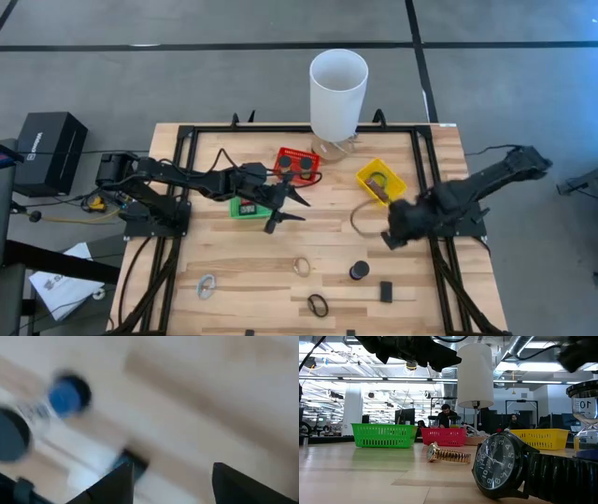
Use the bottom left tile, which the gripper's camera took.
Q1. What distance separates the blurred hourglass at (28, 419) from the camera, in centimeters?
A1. The depth is 17.1 centimeters.

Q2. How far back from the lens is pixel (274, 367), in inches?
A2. Roughly 7.4 inches from the viewpoint.

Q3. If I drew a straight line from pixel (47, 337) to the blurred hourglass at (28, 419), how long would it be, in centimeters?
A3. It's about 10.0 centimeters.

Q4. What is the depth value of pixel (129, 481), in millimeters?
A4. Somewhere near 89 millimeters.

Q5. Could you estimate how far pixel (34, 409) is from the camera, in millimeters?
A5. Looks like 198 millimeters.

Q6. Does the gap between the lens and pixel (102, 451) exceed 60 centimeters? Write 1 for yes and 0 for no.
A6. 0

